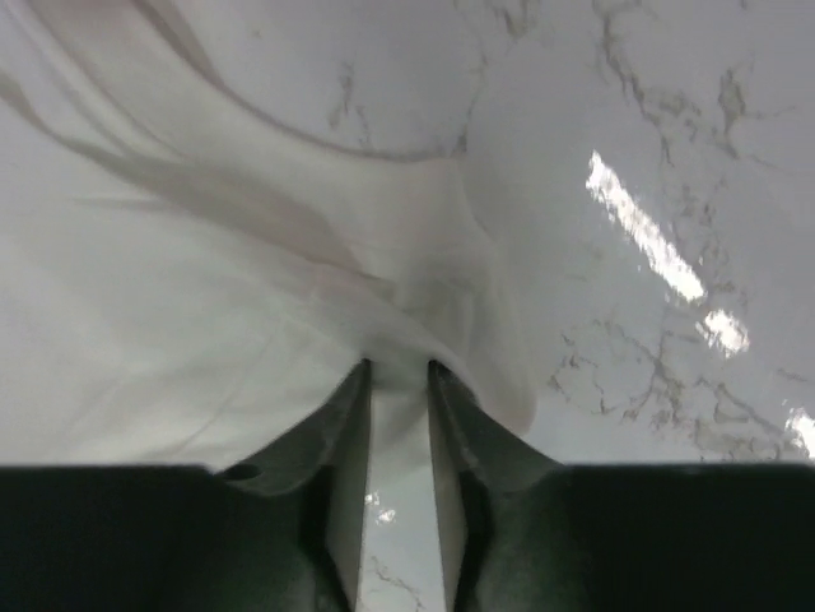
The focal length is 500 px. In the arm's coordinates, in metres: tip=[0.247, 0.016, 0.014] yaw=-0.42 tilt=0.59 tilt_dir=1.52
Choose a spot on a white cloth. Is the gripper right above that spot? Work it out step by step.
White cloth: at (205, 262)
Spot straight below the gripper: (403, 368)
Offset right in the picture ≈ -0.062 m
Offset up in the picture ≈ 0.031 m
Picture right, in the arm's axes = (cos(yaw), sin(yaw)) = (cos(-0.42), sin(-0.42)) = (0.913, -0.408)
Picture up, in the arm's axes = (-sin(yaw), cos(yaw)) = (0.408, 0.913)
Move = offset right × picture right + offset up × picture up = -0.062 × (0.913, -0.408) + 0.031 × (0.408, 0.913) = (-0.044, 0.054) m
Target = tip + move = (0.247, 0.016) + (-0.044, 0.054) = (0.203, 0.070) m
Distance to move = √((-0.044)² + 0.054²) = 0.070 m
Lined up (within 0.02 m)? 0.070 ≥ 0.02, so no
